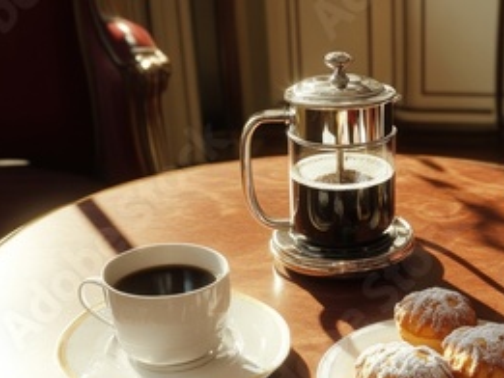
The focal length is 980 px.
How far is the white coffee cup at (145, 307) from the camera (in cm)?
67.0
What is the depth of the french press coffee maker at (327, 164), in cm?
84.5
